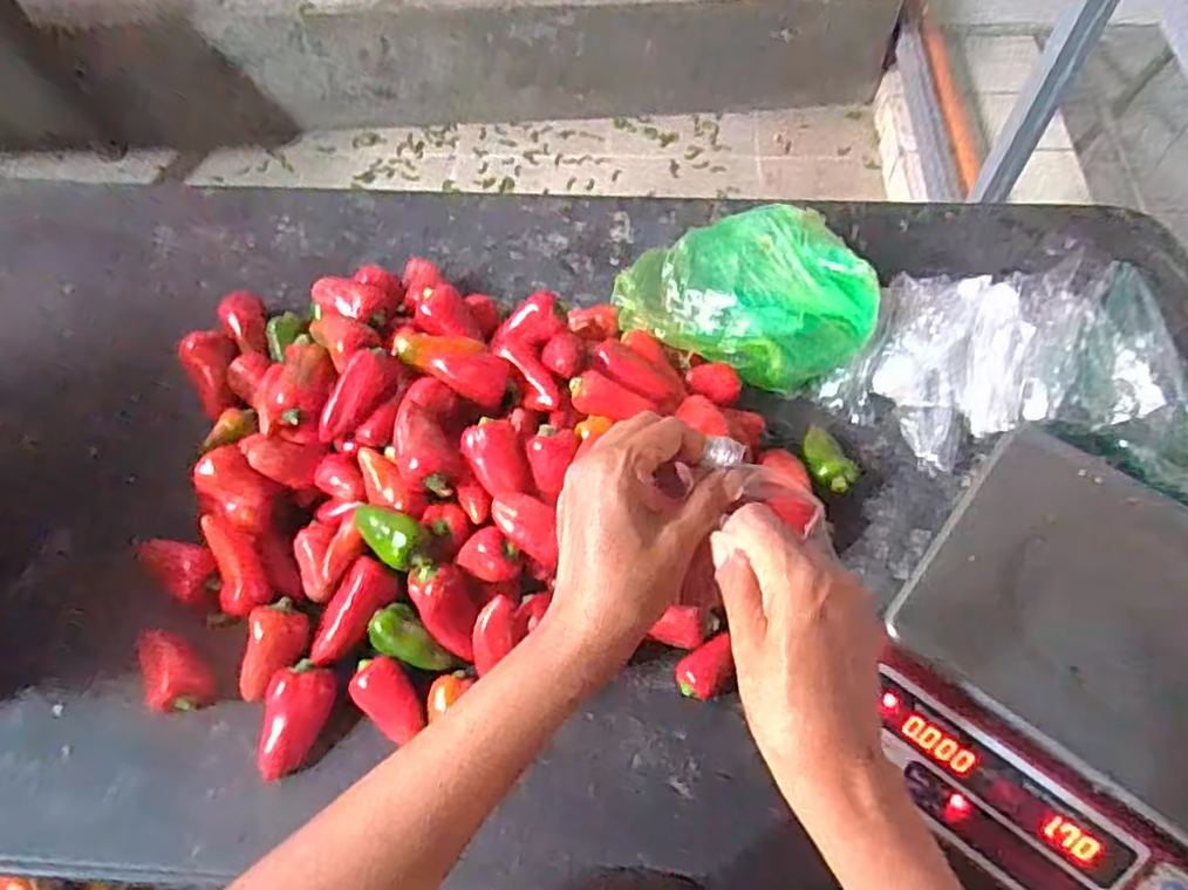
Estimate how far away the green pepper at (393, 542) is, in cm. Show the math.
Edge pixels: (354, 514), (424, 537)
Actual size ≈ 6.2 cm
Apparent size = √((424 - 354)² + (537 - 514)²) = 74 px
Focal length ≈ 760 px
Depth = focal length · actual size / apparent size = 760 · 6.2 / 74 = 63.7 cm
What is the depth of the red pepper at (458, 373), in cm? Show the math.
Edge pixels: (397, 332), (504, 396)
Actual size ≈ 11.6 cm
Apparent size = √((504 - 397)² + (396 - 332)²) = 125 px
Depth = focal length · actual size / apparent size = 760 · 11.6 / 125 = 70.5 cm
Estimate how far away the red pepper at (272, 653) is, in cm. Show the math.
Edge pixels: (277, 602), (260, 700)
Actual size ≈ 8.6 cm
Apparent size = √((277 - 260)² + (700 - 602)²) = 99 px
Depth = focal length · actual size / apparent size = 760 · 8.6 / 99 = 66.0 cm
